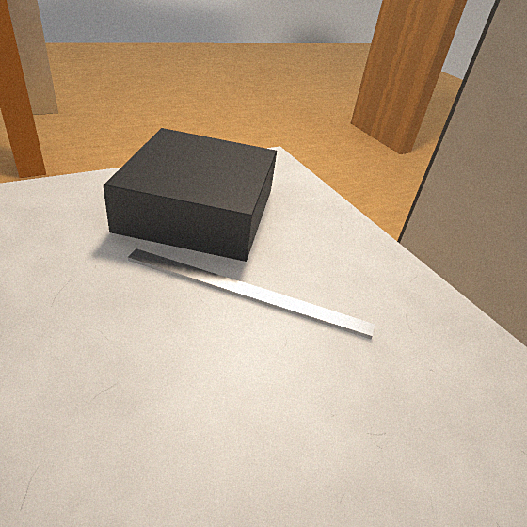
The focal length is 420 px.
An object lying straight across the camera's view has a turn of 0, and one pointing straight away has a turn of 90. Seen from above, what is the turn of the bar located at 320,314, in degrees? 18
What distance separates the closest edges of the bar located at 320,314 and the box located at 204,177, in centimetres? 1.6
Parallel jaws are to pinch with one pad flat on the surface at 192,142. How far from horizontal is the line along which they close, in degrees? 90
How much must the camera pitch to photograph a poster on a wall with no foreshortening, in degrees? 39
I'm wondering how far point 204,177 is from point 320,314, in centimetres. 15.0
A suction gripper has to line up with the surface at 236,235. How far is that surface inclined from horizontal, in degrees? 90
